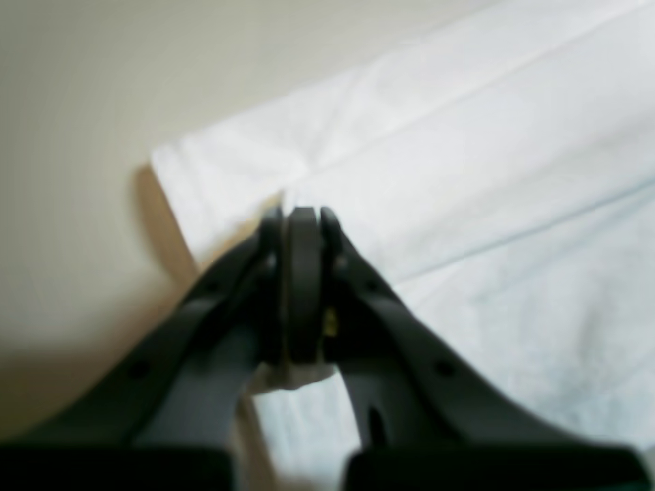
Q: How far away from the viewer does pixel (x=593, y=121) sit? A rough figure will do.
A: 15 centimeters.
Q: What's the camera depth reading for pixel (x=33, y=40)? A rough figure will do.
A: 15 centimeters.
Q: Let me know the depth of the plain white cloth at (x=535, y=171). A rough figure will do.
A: 15 centimeters.
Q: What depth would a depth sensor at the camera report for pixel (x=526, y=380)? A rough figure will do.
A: 16 centimeters.
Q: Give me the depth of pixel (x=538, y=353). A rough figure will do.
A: 16 centimeters.
